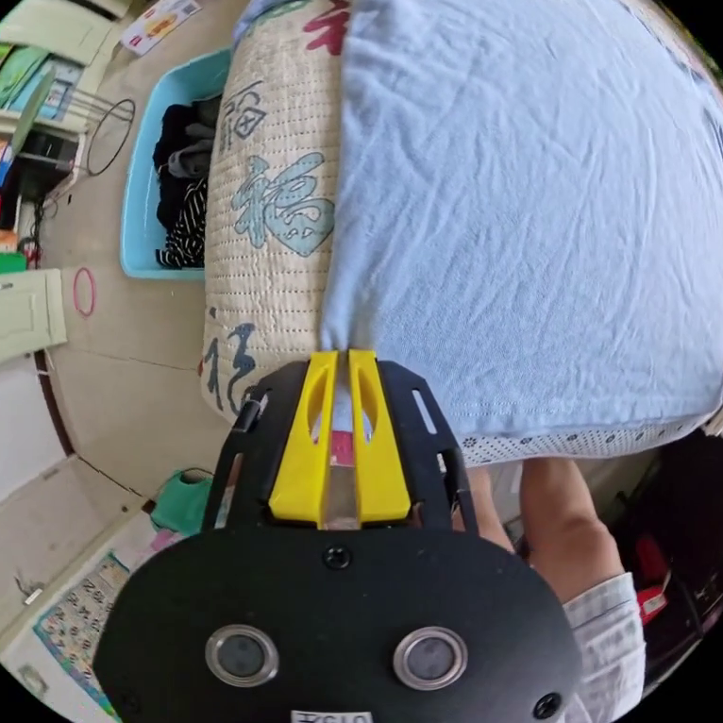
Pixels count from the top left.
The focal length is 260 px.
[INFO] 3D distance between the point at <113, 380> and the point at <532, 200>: 173.2 centimetres
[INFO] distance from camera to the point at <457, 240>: 17.5 centimetres
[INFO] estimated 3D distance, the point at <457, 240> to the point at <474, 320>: 6.1 centimetres
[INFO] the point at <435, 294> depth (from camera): 18.7 centimetres
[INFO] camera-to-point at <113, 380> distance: 103.8 centimetres
